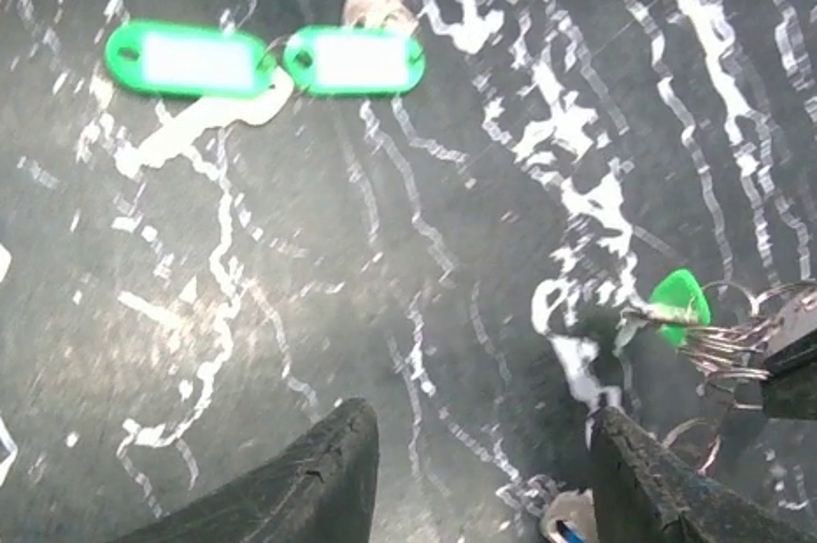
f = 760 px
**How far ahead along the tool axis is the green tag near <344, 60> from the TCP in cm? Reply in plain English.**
About 15.3 centimetres, forward only.

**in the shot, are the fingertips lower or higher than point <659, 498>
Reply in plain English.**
The fingertips are higher in the shot.

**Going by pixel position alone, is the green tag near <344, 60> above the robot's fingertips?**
Yes.

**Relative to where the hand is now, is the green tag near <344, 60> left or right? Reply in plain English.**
Going by the photo, left.

